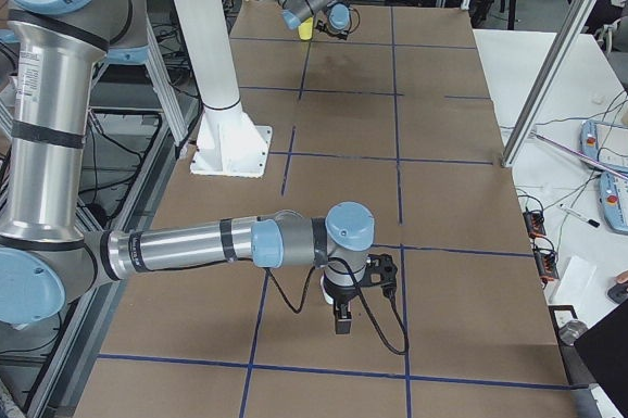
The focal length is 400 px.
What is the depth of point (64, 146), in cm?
56.3
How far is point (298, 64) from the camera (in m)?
1.850
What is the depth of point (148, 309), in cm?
111.6
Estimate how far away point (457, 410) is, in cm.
96.1
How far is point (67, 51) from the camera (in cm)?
53.3
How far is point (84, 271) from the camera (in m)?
0.650
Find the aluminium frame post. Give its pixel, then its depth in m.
(572, 25), 1.030 m
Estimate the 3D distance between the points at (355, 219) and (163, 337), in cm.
71.8
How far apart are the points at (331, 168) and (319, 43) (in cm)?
87.6
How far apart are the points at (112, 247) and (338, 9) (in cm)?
129.9
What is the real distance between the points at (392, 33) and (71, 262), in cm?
192.6
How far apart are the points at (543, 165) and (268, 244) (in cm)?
142.5
